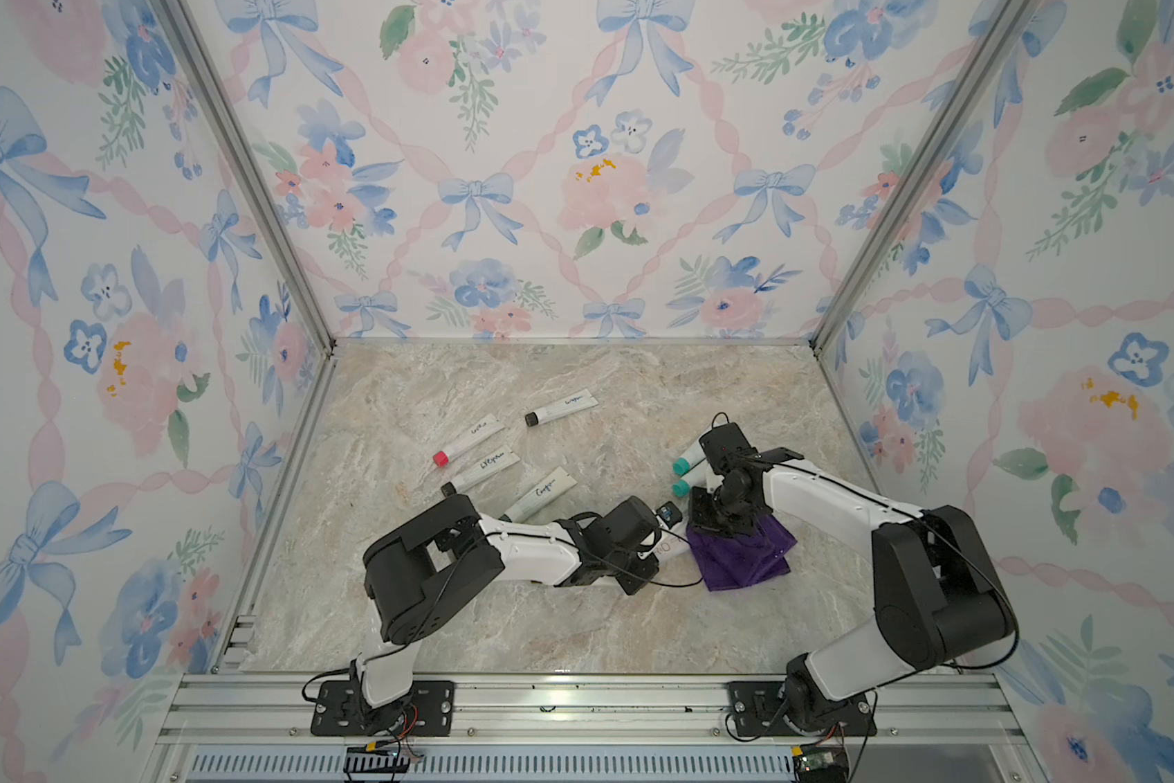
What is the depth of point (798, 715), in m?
0.688
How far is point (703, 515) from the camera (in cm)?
82.8
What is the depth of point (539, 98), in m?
0.861
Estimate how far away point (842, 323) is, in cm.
118.4
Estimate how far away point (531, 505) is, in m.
0.950
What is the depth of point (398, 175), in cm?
95.3
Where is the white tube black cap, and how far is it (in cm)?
(584, 401), 111.4 cm
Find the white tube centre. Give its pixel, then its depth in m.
(561, 482), 0.993 m
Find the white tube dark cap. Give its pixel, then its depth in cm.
(501, 459), 102.3 cm
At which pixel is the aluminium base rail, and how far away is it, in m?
(688, 722), 0.754 m
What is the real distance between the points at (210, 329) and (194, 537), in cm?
33.2
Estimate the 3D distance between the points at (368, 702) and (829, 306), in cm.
118.4
